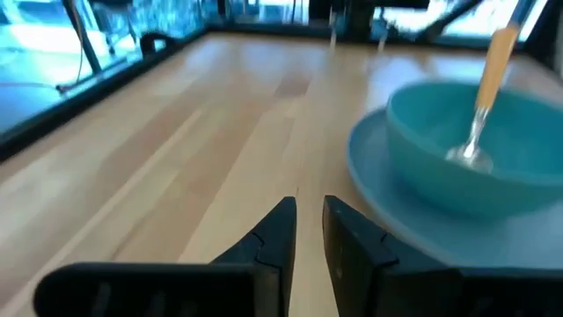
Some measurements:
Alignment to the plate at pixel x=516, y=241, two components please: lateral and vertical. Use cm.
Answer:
17.6 right, then 8.2 down
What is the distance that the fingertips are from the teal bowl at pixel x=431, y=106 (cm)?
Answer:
24.7
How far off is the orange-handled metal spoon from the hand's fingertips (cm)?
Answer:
24.6
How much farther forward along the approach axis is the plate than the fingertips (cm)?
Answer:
9.5
